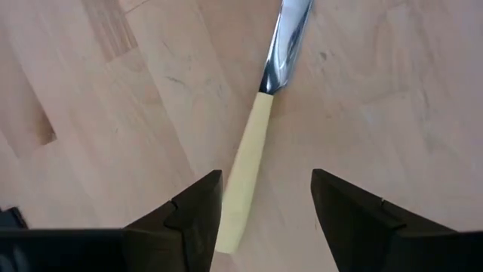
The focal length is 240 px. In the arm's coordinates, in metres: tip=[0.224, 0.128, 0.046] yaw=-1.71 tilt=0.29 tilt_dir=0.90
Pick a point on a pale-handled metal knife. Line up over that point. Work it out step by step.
Pale-handled metal knife: pixel (249, 158)
Spot straight below the gripper: (278, 151)
Offset right in the picture ≈ -0.015 m
Offset up in the picture ≈ -0.001 m
Picture right, in the arm's axes = (cos(yaw), sin(yaw)) = (cos(-1.71), sin(-1.71)) = (-0.139, -0.990)
Picture up, in the arm's axes = (-sin(yaw), cos(yaw)) = (0.990, -0.139)
Move = offset right · picture right + offset up · picture up = -0.015 · (-0.139, -0.990) + (-0.001) · (0.990, -0.139) = (0.001, 0.015) m
New position = tip + move = (0.224, 0.128) + (0.001, 0.015) = (0.225, 0.143) m
Distance to move = √(0.001² + 0.015²) = 0.015 m
Lined up before moving (within 0.02 m)? 0.015 < 0.02, so yes
